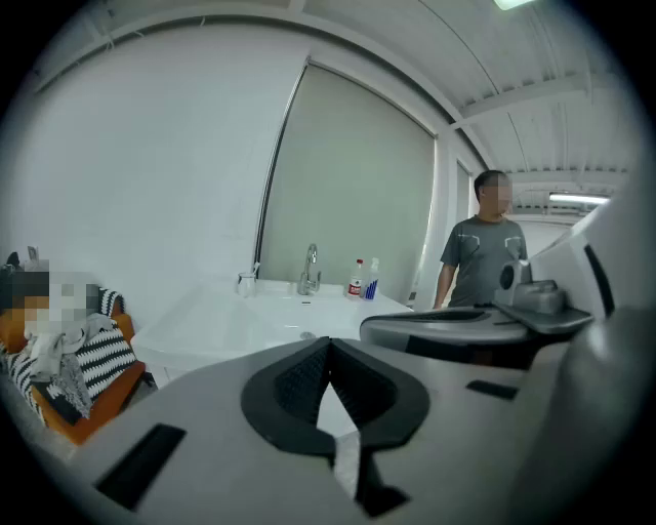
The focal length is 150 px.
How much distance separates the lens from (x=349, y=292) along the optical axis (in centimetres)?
85.1

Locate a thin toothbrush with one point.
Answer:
(255,269)

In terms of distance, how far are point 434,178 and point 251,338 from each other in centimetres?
222.1

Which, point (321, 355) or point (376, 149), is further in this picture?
point (376, 149)

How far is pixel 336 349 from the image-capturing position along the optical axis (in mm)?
94

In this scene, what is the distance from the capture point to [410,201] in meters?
1.359

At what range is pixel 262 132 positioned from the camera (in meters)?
0.628

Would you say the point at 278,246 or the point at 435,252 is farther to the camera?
the point at 435,252

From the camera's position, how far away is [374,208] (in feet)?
3.867

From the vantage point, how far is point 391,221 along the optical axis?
4.183 feet

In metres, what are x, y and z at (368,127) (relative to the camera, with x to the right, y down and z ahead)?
(0.338, -1.158, 1.061)

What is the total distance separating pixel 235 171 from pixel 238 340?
2.399ft

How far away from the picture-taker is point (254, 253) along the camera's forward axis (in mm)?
744

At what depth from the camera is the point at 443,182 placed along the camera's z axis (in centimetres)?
142.2

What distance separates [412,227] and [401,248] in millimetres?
270

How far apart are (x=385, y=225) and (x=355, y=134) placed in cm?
78.8

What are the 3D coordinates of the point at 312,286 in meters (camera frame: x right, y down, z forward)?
(-0.081, 0.117, 0.730)

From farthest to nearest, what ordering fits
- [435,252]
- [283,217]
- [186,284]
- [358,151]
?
[435,252] → [358,151] → [283,217] → [186,284]
